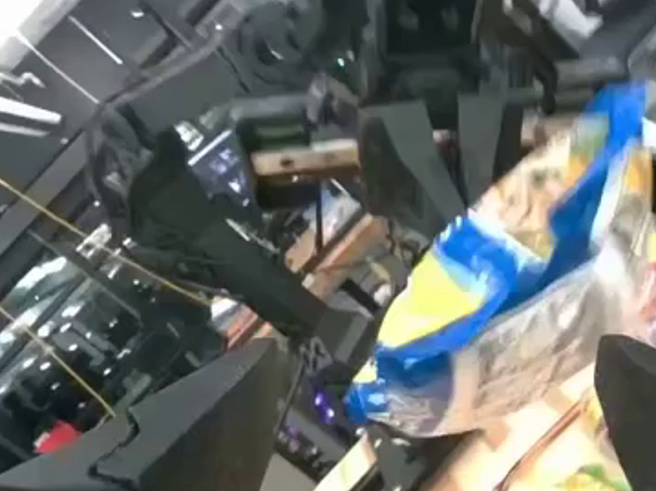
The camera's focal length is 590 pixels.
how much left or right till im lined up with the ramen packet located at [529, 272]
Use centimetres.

Right: 2.5 centimetres.

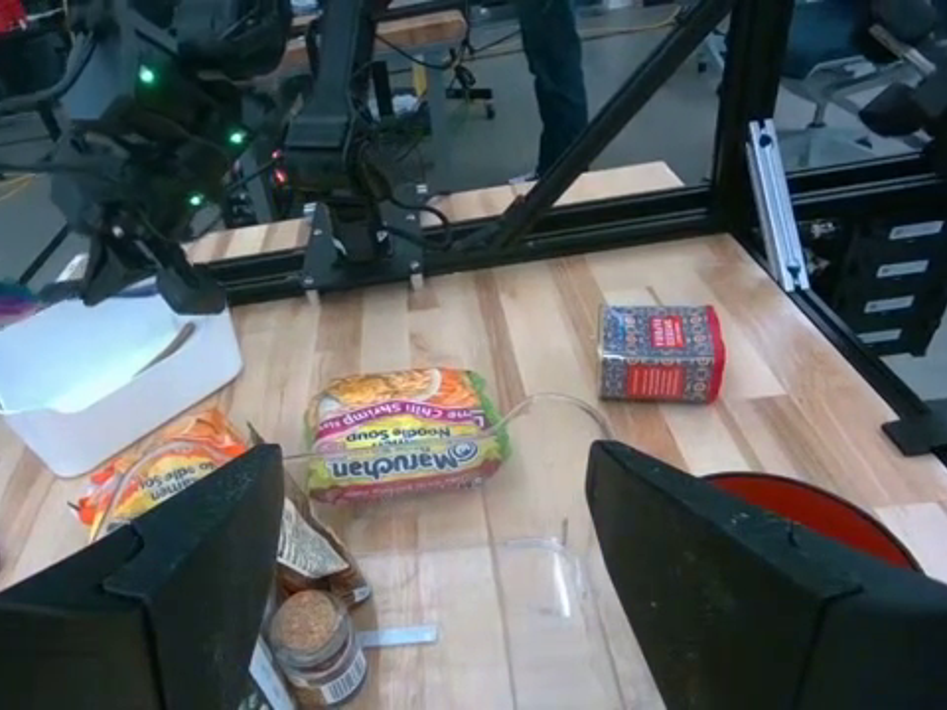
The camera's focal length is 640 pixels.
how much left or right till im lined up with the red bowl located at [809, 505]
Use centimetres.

Right: 19.5 centimetres.

